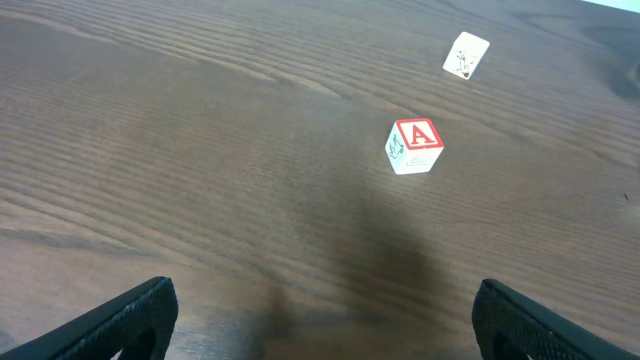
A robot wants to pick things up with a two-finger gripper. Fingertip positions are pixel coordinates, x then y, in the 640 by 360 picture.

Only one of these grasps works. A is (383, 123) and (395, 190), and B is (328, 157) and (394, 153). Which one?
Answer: A

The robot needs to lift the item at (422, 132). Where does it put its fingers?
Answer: [[381, 132], [416, 182]]

